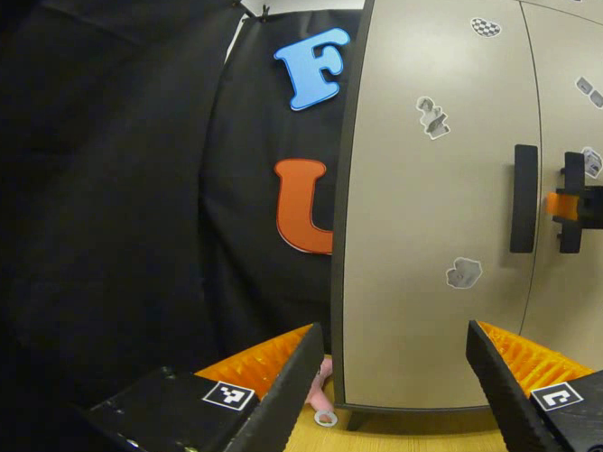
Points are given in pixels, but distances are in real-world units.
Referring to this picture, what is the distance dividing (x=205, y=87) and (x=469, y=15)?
772mm

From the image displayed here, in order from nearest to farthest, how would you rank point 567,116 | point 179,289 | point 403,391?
point 567,116, point 403,391, point 179,289

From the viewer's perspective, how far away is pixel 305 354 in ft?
0.420

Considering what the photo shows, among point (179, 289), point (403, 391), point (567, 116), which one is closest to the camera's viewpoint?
point (567, 116)

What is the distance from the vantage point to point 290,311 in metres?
0.894

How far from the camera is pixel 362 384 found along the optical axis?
387 millimetres

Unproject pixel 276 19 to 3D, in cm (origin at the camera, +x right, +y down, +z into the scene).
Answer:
(-18.6, -86.5, 84.8)

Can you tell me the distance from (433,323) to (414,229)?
0.493 ft

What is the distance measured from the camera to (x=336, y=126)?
2.649 feet

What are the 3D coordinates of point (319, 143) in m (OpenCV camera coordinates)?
(0.043, -0.273, 0.826)

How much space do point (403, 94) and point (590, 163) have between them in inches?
11.61

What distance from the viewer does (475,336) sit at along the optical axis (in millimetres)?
118

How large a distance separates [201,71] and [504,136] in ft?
2.839

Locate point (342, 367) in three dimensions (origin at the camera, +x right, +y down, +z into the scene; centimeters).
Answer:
(4.3, 24.4, 39.1)

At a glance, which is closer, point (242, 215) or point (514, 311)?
point (514, 311)

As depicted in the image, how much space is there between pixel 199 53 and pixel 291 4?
1.635 feet

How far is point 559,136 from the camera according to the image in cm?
25.1

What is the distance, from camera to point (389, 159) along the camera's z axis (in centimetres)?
33.7

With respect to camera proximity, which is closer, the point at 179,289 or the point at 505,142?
the point at 505,142

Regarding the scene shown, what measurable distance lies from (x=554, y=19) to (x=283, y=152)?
79.1cm

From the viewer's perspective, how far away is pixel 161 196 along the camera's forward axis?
73.9cm

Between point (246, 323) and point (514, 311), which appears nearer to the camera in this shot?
point (514, 311)

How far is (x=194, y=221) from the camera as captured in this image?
85.2 cm
